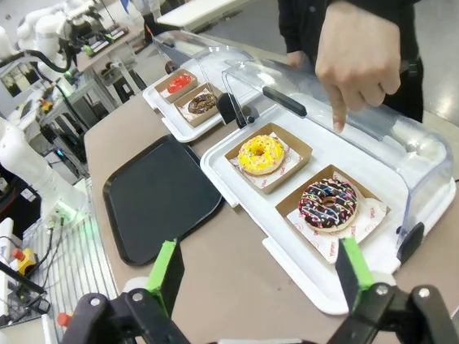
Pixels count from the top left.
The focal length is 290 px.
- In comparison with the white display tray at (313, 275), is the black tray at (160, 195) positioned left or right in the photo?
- left
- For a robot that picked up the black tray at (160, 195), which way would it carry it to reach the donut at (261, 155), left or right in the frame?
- right
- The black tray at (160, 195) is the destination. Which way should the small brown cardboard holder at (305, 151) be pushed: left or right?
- left
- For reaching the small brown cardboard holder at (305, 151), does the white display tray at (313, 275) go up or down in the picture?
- up
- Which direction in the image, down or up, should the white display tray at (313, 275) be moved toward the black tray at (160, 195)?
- up
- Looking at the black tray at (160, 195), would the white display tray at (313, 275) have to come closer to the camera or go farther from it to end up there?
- farther
